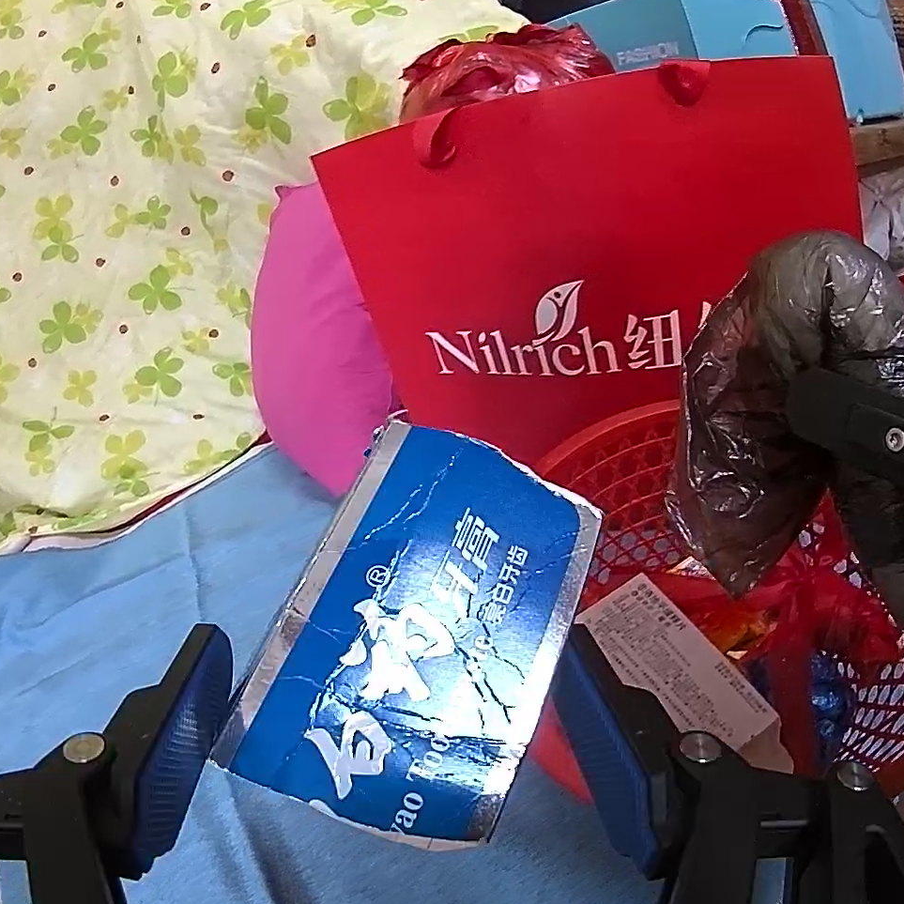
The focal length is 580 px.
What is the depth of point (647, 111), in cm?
21.3
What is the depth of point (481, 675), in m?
0.10
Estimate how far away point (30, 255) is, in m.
0.90
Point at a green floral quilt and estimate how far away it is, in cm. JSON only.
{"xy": [28, 308], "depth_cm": 92.6}
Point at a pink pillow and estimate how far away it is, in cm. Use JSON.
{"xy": [320, 372], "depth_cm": 55.5}
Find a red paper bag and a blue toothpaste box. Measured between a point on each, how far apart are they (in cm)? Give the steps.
Red paper bag: pixel (539, 249), depth ≈ 28.5 cm
Blue toothpaste box: pixel (388, 702), depth ≈ 9.2 cm
Gap in the image plane ≈ 18.4 cm
Depth gap = 28.5 - 9.2 = 19.3 cm
Total distance = sqrt(gap in the image plane^2 + depth gap^2) = sqrt(18.4^2 + 19.3^2) = 26.7 cm
